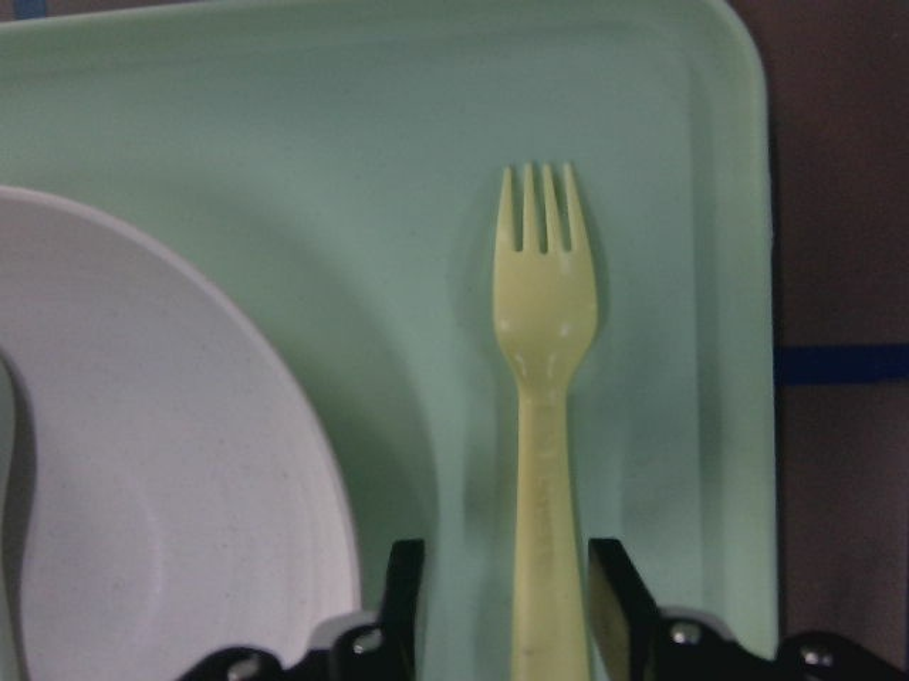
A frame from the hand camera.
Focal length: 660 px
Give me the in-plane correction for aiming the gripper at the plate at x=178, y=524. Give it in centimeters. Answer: 8.8 centimetres to the left, 0.6 centimetres up
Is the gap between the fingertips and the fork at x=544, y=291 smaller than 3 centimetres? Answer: No
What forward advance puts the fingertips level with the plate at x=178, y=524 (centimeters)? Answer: 1.9 centimetres
